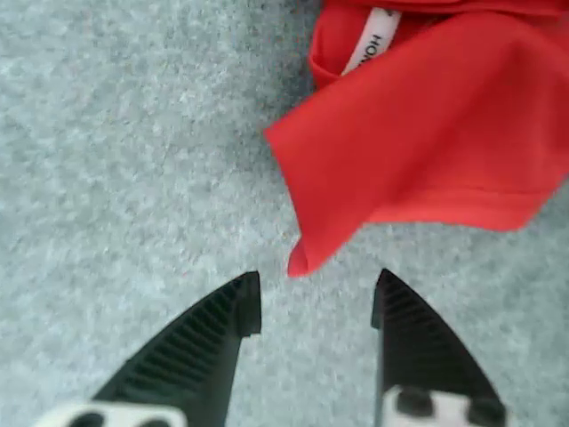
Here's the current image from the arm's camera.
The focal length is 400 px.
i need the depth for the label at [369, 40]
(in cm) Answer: 13.8
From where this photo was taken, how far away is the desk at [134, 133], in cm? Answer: 15.4
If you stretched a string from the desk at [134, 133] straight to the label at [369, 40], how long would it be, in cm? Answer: 9.3
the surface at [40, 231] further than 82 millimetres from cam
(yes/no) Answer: Yes.
